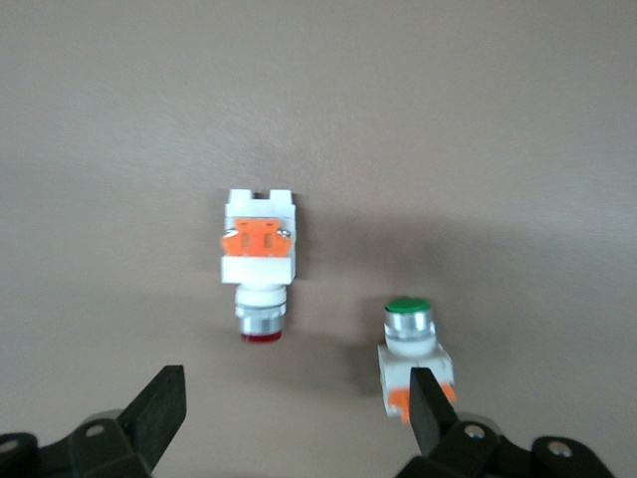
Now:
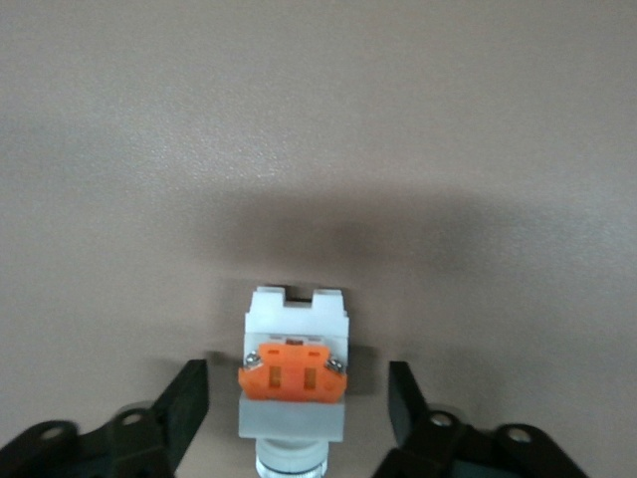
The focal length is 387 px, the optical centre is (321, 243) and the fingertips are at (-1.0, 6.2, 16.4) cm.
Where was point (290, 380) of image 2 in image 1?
[254, 242]
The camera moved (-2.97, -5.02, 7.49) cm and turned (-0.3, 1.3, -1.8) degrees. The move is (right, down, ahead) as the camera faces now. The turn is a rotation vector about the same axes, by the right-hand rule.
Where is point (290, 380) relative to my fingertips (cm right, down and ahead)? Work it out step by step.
Same point in image 1: (254, 242)
Lens distortion: small
Corrected for the turn = (254, 242) rotated by (0.3, -1.3, 1.8) degrees = (245, 238)
Shift in y = 238 - 380 = -142 px
Pixels from centre = 238 - 243 = -5 px
Depth = (focal length * move down - pixels from centre * move ahead) / shift = (387 * (-5.02) - (-5) * 7.49) / (-142) = (-1942.74 - (-37.45)) / (-142) = -1905.29 / (-142) = 13.4 cm
Right of the camera = (x - centre x) * depth / focal length = (290 - 321) * 13.4 / 387 = -1.1 cm
Down from the camera = (y - centre y) * depth / focal length = (380 - 243) * 13.4 / 387 = 4.7 cm
Offset = (right, down, depth) - fingertips = (-1.1, 4.7, 13.4) - (-1.0, 6.2, 16.4) = (-0.1, -1.5, -3.0) cm
Is that point where the fingertips would close? maybe
